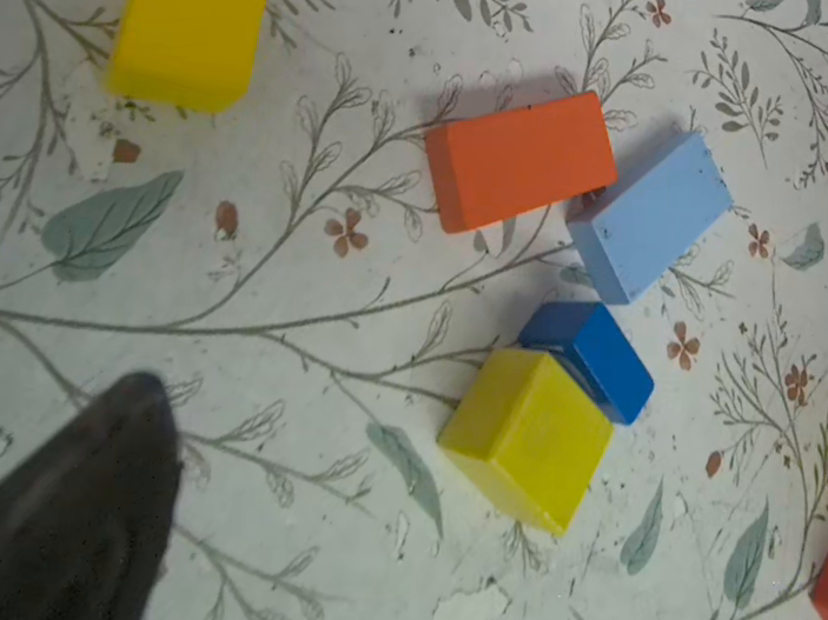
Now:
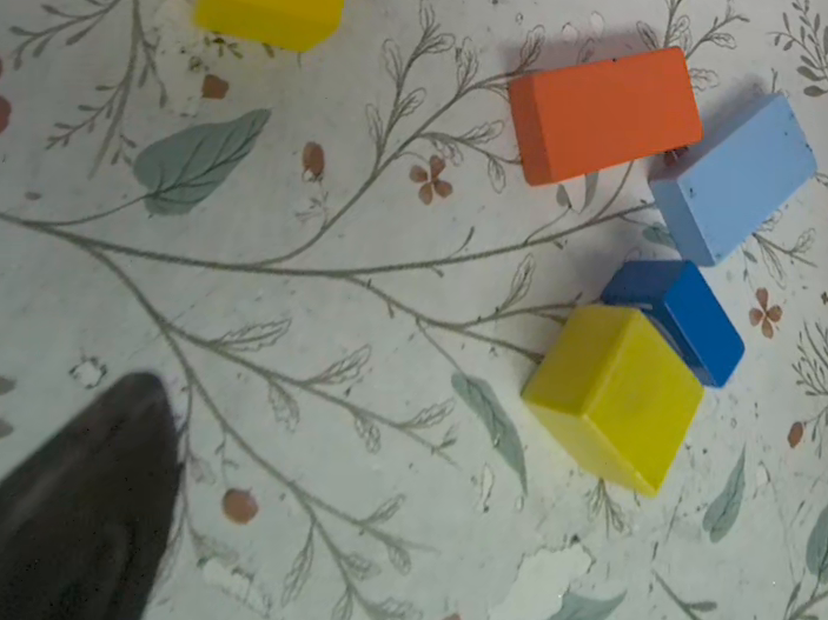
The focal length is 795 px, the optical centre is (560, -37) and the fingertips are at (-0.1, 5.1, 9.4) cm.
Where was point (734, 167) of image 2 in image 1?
[649, 206]
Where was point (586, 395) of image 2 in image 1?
[494, 440]
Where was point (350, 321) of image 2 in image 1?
[263, 377]
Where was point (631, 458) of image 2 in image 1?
[539, 499]
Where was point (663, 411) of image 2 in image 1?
[571, 450]
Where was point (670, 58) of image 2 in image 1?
[586, 102]
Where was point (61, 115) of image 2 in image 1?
out of view
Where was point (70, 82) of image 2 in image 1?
out of view
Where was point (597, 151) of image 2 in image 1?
[514, 196]
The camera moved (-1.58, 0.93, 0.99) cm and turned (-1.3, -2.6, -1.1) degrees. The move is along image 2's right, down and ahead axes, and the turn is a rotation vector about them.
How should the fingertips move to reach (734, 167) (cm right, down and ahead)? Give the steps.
Same point in image 1: (649, 206)
Lens distortion: small
Without the rotation = (649, 206) rotated by (1.3, 2.6, 1.1) degrees = (680, 190)
Shift in x = 680 - 734 = -54 px
Pixels from centre = 680 - 560 = 120 px
Depth = (focal length * move right - pixels from centre * move ahead) / shift = (795 * (-1.58) - 120 * 0.99) / (-54) = (-1256.1 - 118.8) / (-54) = -1374.9 / (-54) = 25.5 cm
Right of the camera ≈ 5.6 cm
Down from the camera ≈ 6.2 cm
Offset = (right, down, depth) - fingertips = (5.6, 6.2, 25.5) - (-0.1, 5.1, 9.4) = (5.7, 1.1, 16.1) cm
Between the fingers? no
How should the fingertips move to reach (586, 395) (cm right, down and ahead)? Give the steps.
Same point in image 1: (494, 440)
Lens distortion: small
Without the rotation = (494, 440) rotated by (1.3, 2.6, 1.1) degrees = (522, 413)
Shift in x = 522 - 586 = -64 px
Pixels from centre = 522 - 560 = -38 px
Depth = (focal length * move right - pixels from centre * move ahead) / shift = (795 * (-1.58) - (-38) * 0.99) / (-64) = (-1256.1 - (-37.62)) / (-64) = -1218.48 / (-64) = 19.0 cm
Right of the camera ≈ 0.6 cm
Down from the camera ≈ 9.7 cm
Offset = (right, down, depth) - fingertips = (0.6, 9.7, 19.0) - (-0.1, 5.1, 9.4) = (0.7, 4.6, 9.6) cm
Between the fingers? no
